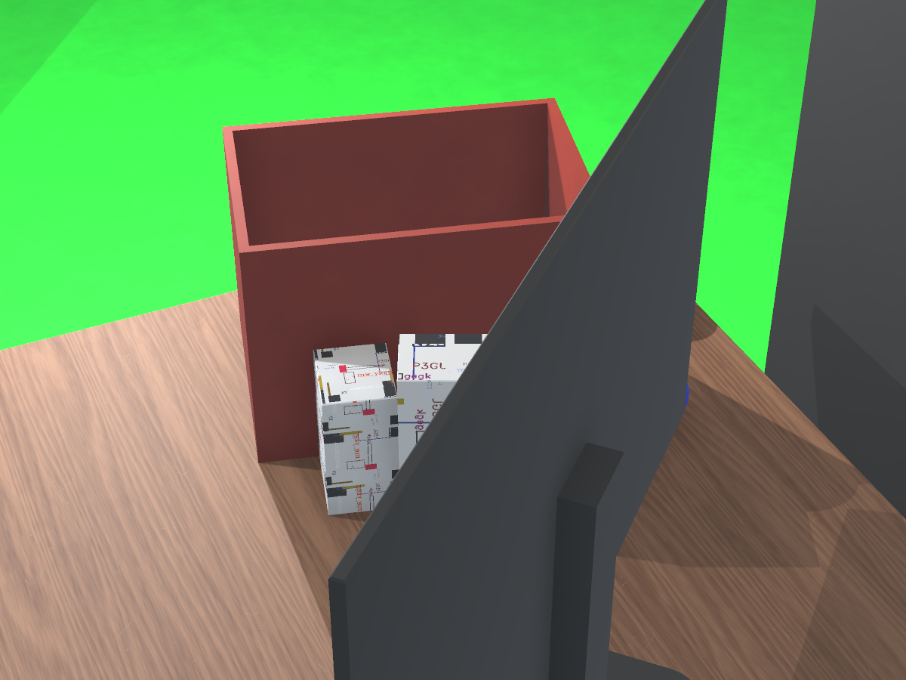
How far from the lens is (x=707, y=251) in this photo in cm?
285.3

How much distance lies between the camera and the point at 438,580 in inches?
33.12

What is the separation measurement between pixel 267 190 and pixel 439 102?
174.4cm

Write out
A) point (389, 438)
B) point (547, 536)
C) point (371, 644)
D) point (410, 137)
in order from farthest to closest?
point (410, 137) > point (389, 438) > point (547, 536) > point (371, 644)

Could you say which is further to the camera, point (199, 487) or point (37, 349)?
point (37, 349)

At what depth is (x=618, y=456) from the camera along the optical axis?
41.92 inches

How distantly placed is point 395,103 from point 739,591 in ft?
6.656

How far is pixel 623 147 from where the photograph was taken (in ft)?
3.262

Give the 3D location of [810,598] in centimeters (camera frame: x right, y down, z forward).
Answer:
(28.3, 20.5, 135.4)

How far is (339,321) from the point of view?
1.408m

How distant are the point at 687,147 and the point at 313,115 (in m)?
2.112

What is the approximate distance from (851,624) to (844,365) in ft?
2.143

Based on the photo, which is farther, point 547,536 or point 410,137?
point 410,137

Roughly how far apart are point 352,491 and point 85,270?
4.938 feet

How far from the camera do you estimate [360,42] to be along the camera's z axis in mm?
3448

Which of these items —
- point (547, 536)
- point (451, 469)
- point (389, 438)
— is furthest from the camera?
point (389, 438)

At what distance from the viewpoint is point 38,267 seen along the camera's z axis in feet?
9.236

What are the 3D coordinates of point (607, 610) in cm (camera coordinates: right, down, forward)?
(10.3, 17.9, 113.7)

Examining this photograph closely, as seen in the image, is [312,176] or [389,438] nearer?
[389,438]

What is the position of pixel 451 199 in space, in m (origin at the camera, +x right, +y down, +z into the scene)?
(-0.001, -0.130, 1.585)

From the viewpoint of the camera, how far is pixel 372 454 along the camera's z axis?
1.397 meters

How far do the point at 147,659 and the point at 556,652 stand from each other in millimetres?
357

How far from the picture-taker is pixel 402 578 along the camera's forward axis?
0.785m
